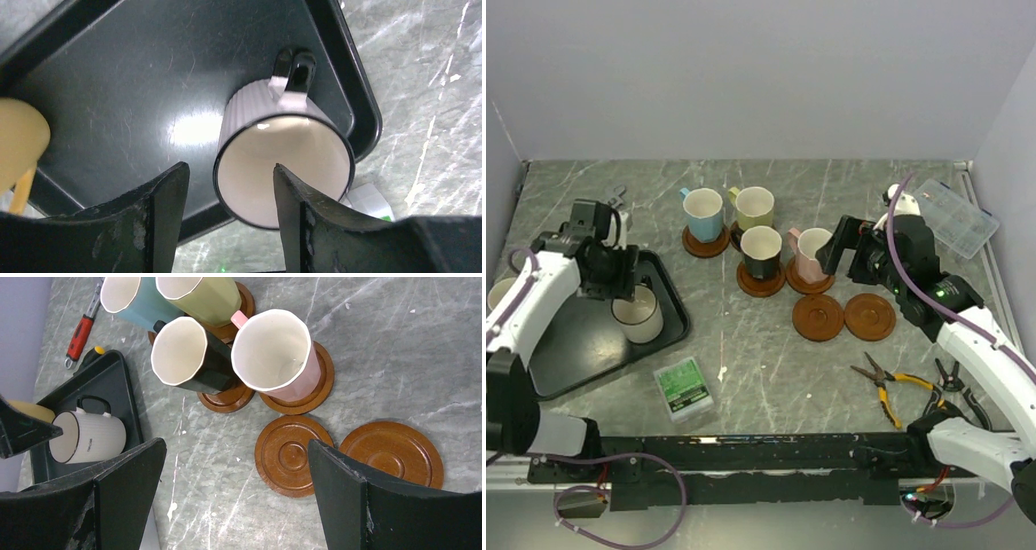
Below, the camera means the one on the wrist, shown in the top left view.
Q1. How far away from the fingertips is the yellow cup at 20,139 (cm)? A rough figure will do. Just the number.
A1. 18

